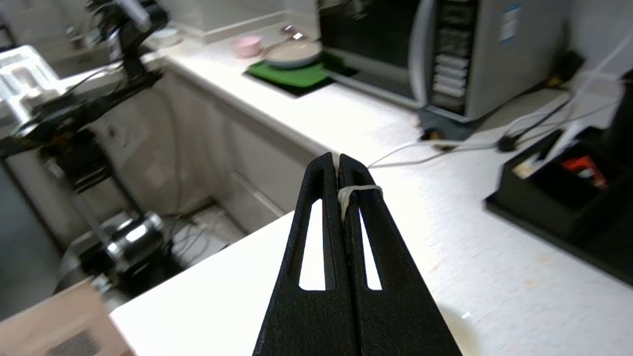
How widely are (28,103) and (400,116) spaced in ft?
3.615

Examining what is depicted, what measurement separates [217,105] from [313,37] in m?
0.476

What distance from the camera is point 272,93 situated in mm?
1138

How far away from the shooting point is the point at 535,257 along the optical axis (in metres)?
0.568

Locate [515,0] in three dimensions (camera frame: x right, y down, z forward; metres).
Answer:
(0.369, -0.328, 0.749)

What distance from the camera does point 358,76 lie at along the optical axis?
103.9cm

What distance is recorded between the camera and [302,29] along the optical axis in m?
1.664

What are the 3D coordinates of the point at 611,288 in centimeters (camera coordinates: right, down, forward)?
(38.0, 14.3, 51.4)

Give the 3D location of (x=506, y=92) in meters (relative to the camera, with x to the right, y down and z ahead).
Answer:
(0.411, -0.185, 0.874)

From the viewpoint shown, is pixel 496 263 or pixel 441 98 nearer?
pixel 496 263

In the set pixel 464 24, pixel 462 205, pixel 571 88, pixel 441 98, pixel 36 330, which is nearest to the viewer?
pixel 36 330

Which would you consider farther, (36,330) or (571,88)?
(571,88)

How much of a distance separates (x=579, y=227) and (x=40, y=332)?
674mm

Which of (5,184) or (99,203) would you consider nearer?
(5,184)

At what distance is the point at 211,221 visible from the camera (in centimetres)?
190.5

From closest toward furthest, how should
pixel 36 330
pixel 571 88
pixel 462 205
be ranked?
pixel 36 330 < pixel 462 205 < pixel 571 88

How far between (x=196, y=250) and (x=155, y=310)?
99.7cm

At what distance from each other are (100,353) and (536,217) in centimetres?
60.9

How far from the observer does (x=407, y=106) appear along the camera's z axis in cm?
97.2

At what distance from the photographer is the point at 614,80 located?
90.4cm

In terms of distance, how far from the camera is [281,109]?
1045 mm

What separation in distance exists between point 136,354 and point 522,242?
0.556 m

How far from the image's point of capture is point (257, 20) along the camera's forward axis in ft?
5.550
